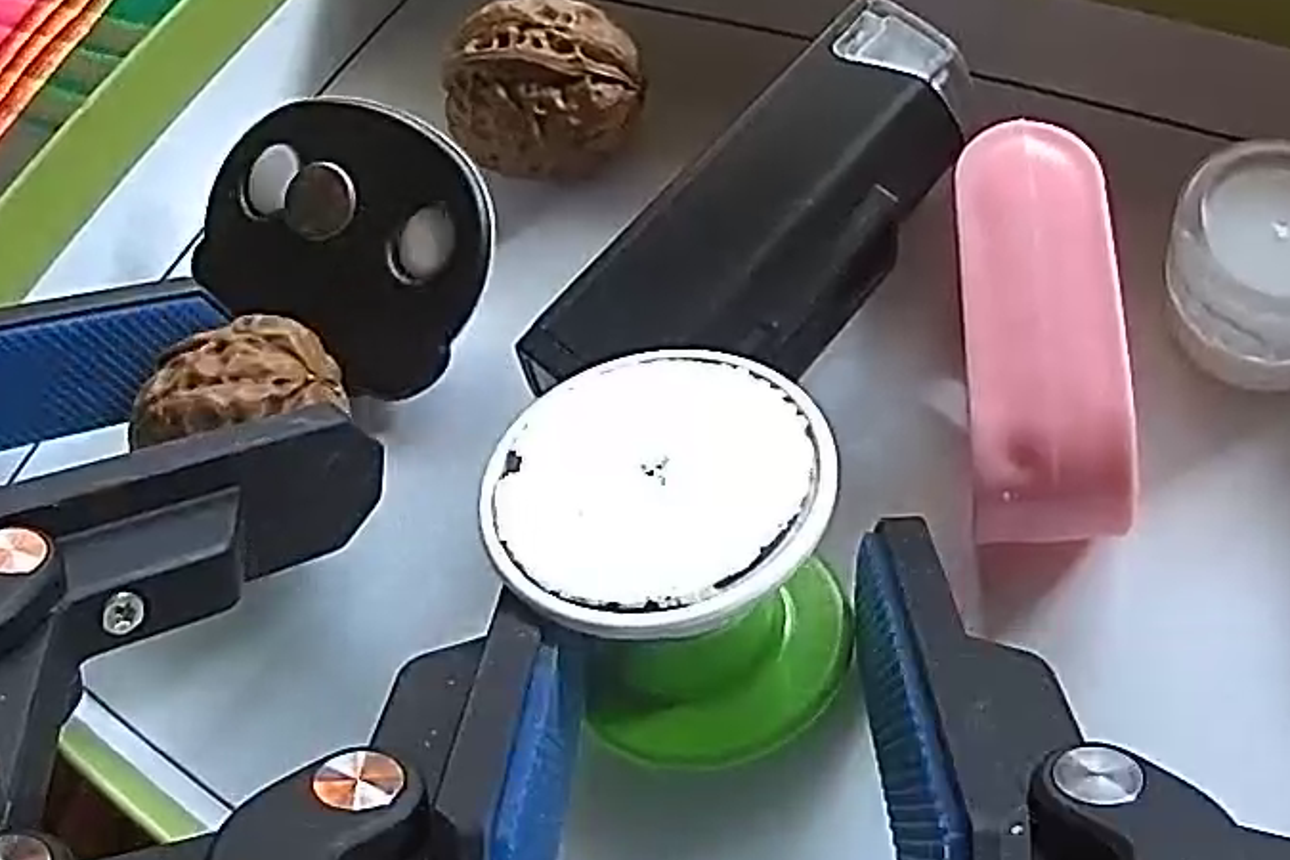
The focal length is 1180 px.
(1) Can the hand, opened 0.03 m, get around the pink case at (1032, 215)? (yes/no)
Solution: yes
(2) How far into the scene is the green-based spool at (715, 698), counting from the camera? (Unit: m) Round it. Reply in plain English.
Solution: From the lens, the green-based spool at (715, 698) is about 0.11 m away.
